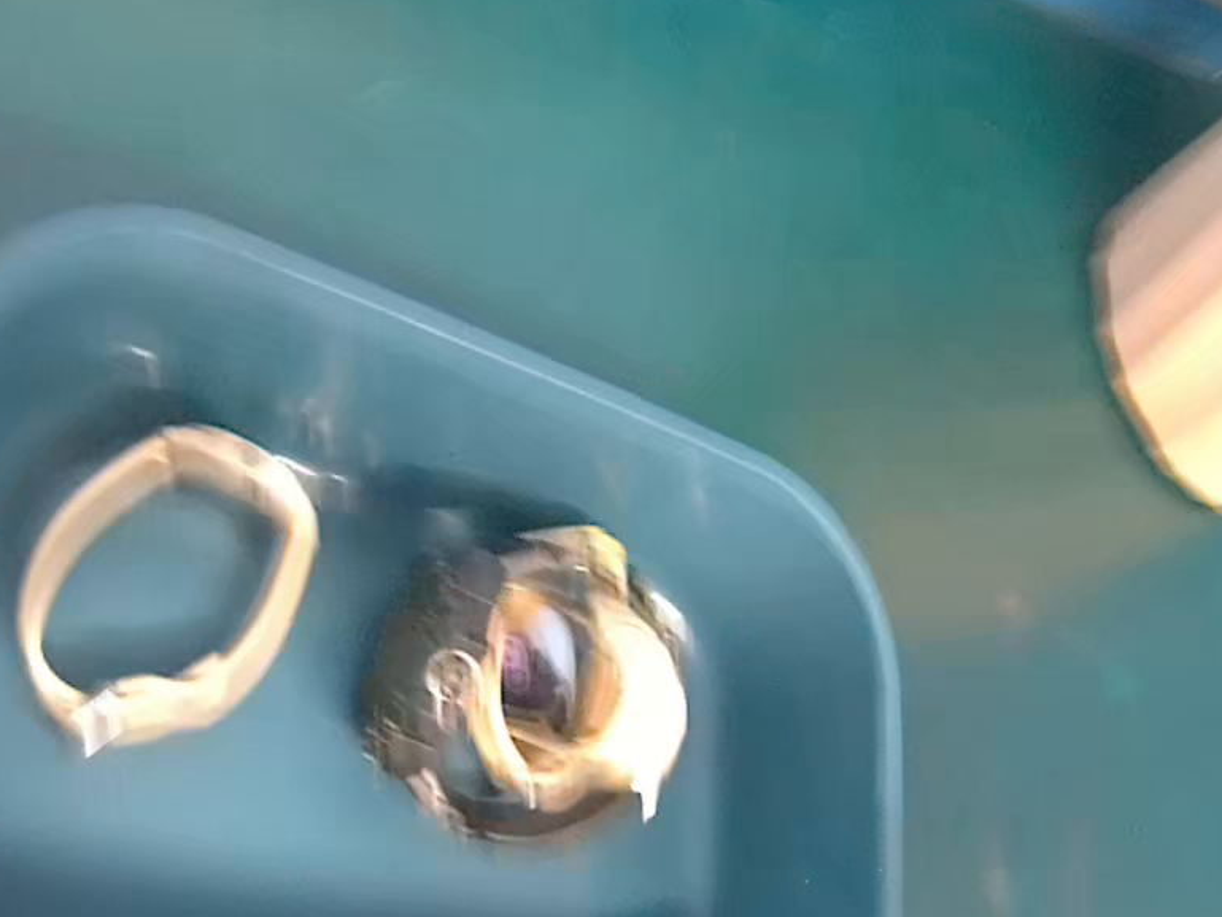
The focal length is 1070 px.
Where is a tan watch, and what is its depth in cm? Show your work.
Position in the image: (143, 709)
Opposite edges: (45, 709), (290, 464)
Size in the image = sqrt((290 - 45)**2 + (709 - 464)**2) = 346 px
True size ~ 7.4 cm
Distance = focal length * true size / size in the image = 1070 * 7.4 / 346 = 22.9 cm
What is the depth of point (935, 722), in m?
0.385
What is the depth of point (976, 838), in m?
0.382
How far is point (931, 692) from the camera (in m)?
0.387
